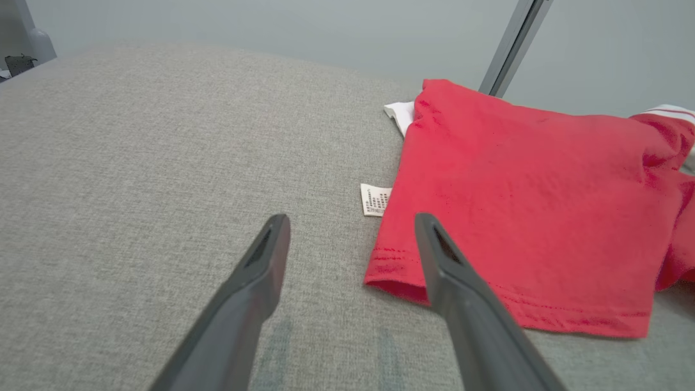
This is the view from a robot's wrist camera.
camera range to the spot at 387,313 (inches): 5.9
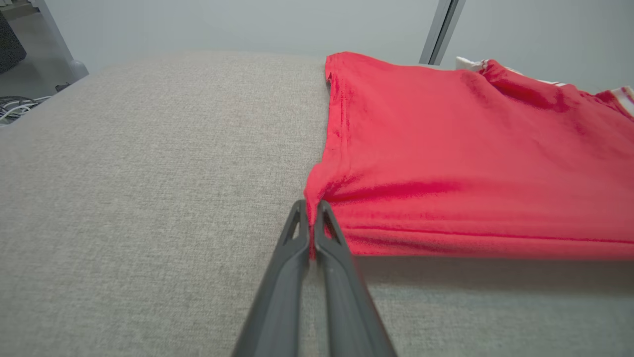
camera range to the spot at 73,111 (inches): 9.2
